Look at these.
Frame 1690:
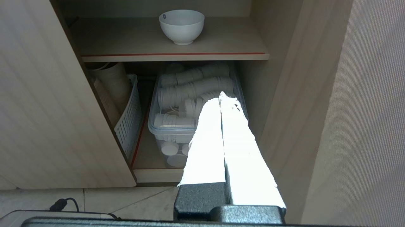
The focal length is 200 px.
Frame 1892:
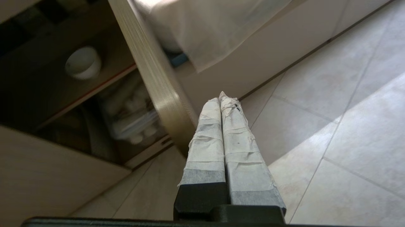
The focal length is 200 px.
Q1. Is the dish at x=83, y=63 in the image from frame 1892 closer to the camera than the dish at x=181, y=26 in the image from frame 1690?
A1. No

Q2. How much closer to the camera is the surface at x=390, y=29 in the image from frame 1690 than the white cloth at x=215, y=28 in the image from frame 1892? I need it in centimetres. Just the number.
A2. 45.7

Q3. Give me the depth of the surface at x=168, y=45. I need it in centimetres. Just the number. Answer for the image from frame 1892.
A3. 64.9

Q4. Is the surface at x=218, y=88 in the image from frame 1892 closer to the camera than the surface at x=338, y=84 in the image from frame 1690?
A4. No

